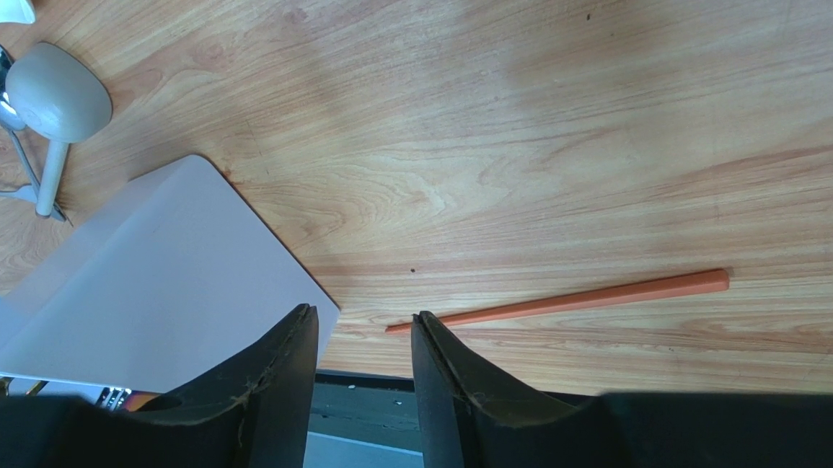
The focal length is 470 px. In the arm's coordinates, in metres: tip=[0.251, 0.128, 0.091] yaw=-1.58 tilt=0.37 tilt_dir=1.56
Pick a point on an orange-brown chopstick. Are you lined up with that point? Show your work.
Orange-brown chopstick: at (706, 282)
Going straight down, the gripper lands at: (432, 163)
Gap right in the picture ~ 0.116 m
Gap up in the picture ~ -0.023 m
Picture right, in the arm's axes = (cos(yaw), sin(yaw)) = (cos(-1.58), sin(-1.58)) = (-0.009, -1.000)
Picture up, in the arm's axes = (-sin(yaw), cos(yaw)) = (1.000, -0.009)
Move = gap right * picture right + gap up * picture up = 0.116 * (-0.009, -1.000) + (-0.023) * (1.000, -0.009) = (-0.024, -0.116) m
Goal = tip + move = (0.251, 0.128) + (-0.024, -0.116) = (0.227, 0.012) m
Distance to move = sqrt((-0.024)**2 + (-0.116)**2) = 0.118 m
Lined up (within 0.02 m)? 0.118 >= 0.02, so no
